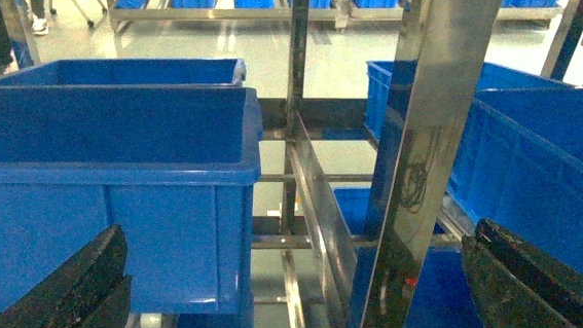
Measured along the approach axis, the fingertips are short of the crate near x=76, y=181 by 21 centimeters.
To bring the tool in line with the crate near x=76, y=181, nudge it left.
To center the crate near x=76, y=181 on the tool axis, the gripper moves 17 centimeters left and 14 centimeters down.
